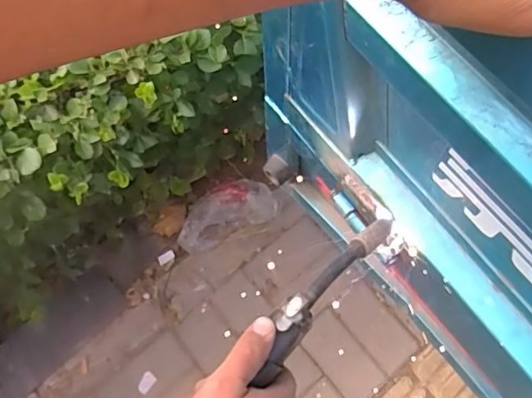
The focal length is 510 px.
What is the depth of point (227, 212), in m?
1.171
